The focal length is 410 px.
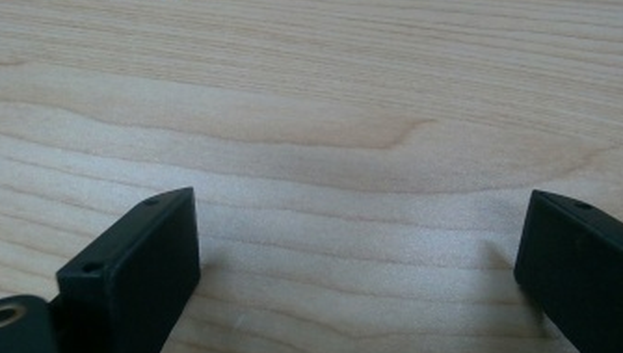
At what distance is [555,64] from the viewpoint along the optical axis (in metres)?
0.139

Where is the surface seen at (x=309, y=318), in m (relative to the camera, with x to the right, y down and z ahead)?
(0.000, 0.035, 0.099)

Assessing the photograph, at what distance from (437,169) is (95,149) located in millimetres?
103

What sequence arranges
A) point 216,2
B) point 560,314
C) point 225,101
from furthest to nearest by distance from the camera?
point 216,2 → point 225,101 → point 560,314

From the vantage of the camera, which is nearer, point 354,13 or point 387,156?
point 387,156

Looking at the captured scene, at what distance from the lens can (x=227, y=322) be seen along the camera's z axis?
9.9cm

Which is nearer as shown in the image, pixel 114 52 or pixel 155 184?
pixel 155 184

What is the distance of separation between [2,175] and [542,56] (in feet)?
0.582

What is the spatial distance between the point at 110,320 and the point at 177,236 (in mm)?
22

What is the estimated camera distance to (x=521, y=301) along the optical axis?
0.101 meters

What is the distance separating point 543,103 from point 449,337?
0.273 feet

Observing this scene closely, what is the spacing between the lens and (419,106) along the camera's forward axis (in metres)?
0.130

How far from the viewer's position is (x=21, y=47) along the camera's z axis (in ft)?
0.477

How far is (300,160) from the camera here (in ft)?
0.397

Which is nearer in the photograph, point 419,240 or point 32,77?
point 419,240

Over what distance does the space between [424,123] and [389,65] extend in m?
0.026

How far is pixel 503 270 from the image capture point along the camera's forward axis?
0.105 metres

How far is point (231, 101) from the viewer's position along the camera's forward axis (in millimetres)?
132

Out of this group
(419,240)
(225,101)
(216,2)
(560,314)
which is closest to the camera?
(560,314)

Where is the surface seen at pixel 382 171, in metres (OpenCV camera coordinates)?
(0.021, -0.001, 0.119)

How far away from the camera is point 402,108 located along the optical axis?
0.426 feet

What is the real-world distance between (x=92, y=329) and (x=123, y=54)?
0.110 metres

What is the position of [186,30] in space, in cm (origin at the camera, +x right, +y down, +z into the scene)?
(-4.5, -5.2, 14.8)
